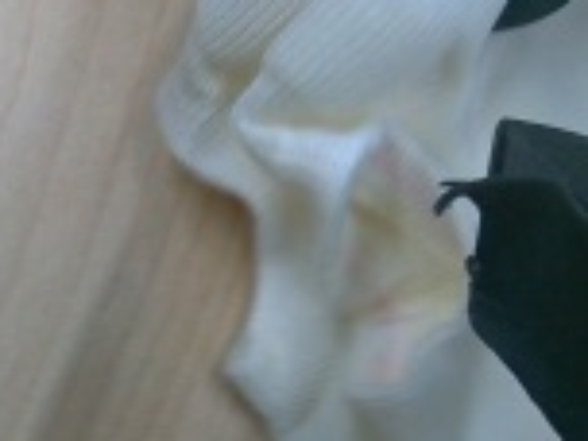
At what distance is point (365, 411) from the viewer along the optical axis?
0.131m

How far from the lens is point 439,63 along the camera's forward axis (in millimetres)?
118

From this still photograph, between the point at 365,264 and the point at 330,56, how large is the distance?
3.4 centimetres

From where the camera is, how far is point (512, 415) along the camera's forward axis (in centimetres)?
13.4

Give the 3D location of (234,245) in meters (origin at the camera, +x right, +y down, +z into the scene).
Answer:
(-0.010, 0.004, 0.138)

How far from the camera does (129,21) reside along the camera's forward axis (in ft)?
0.500

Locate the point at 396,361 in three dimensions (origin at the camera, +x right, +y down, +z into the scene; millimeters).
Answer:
(15, 22, 133)

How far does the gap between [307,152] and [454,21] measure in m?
0.026

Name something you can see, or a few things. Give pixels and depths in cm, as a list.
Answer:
- sock (431, 404): 13.3 cm

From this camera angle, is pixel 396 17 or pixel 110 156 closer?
pixel 396 17

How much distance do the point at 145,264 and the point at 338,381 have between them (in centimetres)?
3.5

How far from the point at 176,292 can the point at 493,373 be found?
5.0cm

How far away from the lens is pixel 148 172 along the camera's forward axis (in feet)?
0.463

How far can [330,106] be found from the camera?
118 millimetres

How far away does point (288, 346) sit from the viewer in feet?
0.437

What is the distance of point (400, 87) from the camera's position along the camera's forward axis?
117mm
